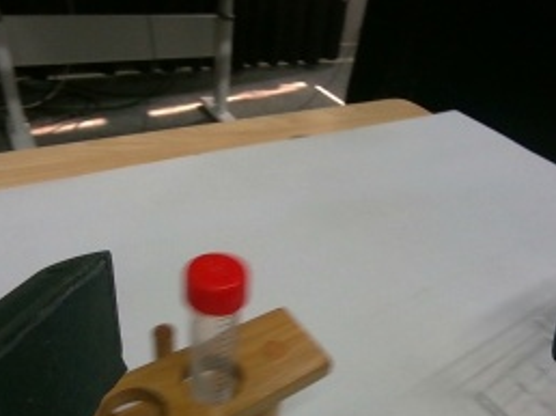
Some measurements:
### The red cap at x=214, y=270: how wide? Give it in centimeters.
1.8 centimeters

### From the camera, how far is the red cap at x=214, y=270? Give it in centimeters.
14.7 centimeters

